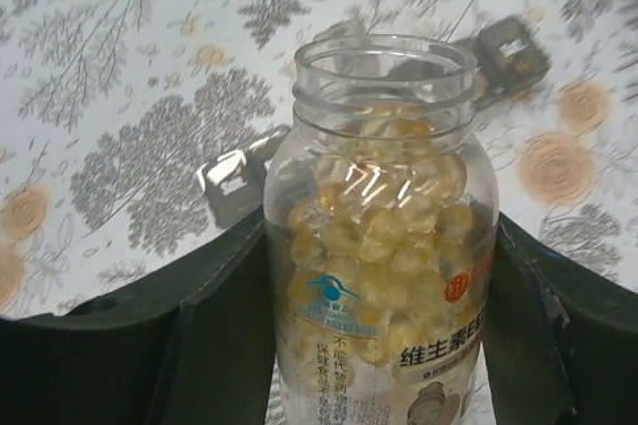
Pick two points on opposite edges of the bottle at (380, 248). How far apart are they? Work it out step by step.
Physical span ≈ 4.7 cm
Endpoints: (270, 248), (492, 248)
Span in the image = 492 − 270 = 222 px
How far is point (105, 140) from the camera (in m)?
0.311
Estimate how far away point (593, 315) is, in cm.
6.8
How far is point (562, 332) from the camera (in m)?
0.070
